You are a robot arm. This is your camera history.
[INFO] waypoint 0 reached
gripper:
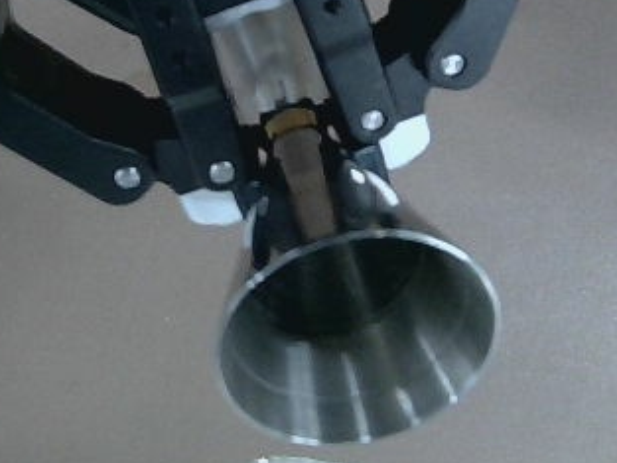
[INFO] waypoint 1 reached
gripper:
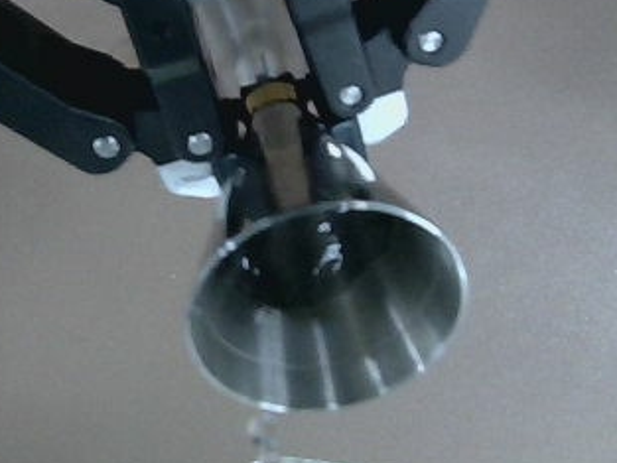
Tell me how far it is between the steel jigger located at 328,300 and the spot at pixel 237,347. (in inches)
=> 0.8
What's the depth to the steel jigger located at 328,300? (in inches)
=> 7.0
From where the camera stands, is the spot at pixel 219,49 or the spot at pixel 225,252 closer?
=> spot at pixel 225,252
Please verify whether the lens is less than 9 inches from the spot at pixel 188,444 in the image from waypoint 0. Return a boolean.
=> False
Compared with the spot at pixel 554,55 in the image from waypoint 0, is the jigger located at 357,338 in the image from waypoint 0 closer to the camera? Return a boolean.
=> True
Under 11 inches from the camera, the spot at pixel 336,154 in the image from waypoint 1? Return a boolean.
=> True
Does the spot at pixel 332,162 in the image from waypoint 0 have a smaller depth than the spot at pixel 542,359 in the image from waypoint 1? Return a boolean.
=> True
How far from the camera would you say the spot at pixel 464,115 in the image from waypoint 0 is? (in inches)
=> 14.2
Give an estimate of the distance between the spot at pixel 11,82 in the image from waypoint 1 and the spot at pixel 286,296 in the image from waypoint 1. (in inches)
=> 2.6
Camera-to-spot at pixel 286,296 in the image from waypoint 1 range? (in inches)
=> 7.0
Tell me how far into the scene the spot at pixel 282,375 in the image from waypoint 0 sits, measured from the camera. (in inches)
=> 6.6
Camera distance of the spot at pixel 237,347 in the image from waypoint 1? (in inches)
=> 6.6
